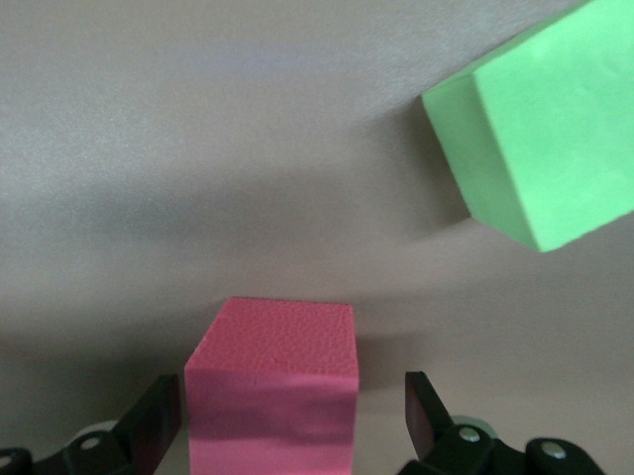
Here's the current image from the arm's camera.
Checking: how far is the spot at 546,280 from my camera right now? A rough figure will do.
Roughly 18 cm
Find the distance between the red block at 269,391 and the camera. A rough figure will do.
Roughly 13 cm
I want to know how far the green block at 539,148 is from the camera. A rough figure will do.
Roughly 11 cm
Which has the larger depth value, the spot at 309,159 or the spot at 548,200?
The spot at 309,159
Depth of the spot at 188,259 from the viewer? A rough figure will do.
Roughly 18 cm
